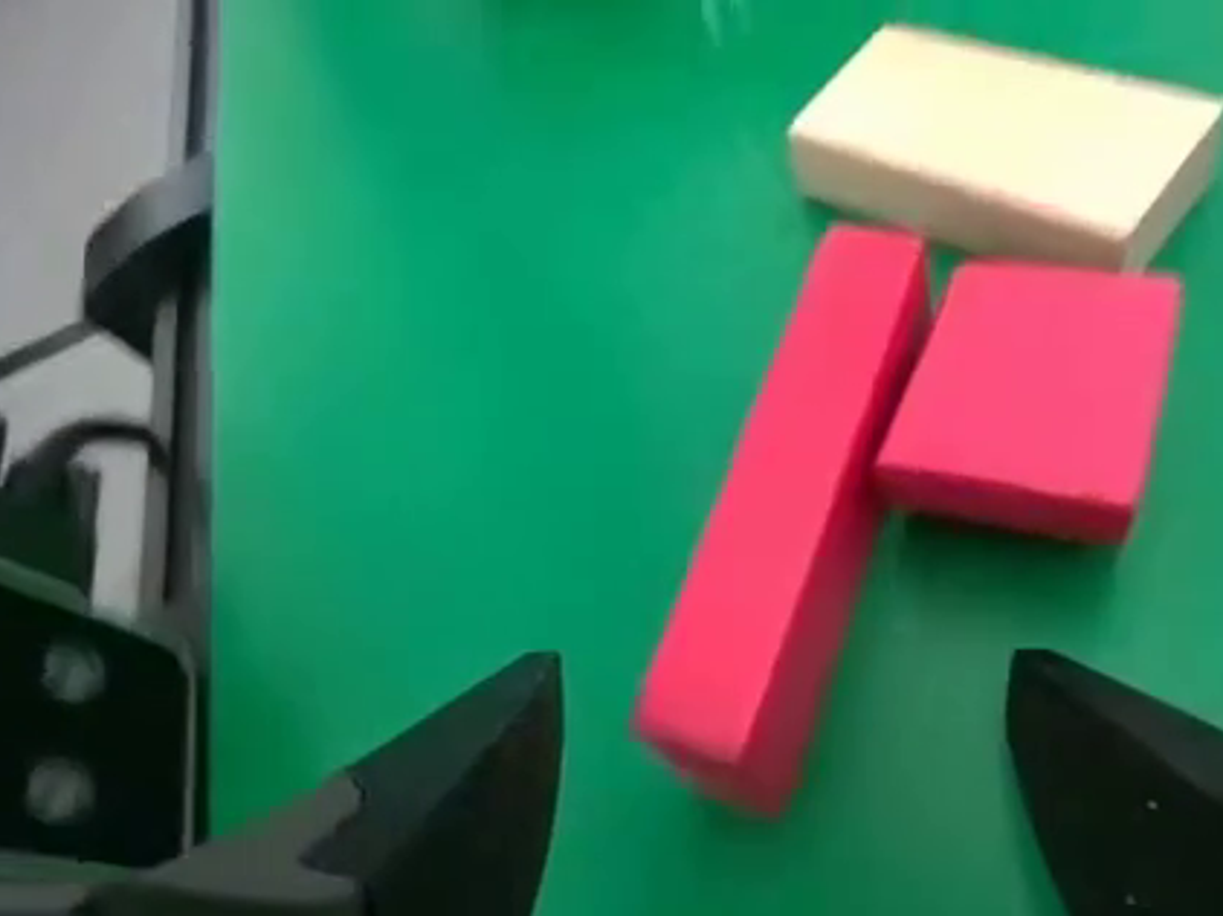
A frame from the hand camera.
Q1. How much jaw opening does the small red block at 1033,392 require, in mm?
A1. approx. 30 mm

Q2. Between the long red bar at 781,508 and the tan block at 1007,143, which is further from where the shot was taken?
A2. the tan block

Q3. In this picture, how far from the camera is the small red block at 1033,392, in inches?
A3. approx. 4.6 in

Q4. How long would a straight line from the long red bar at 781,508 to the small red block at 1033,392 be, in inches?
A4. approx. 1.4 in

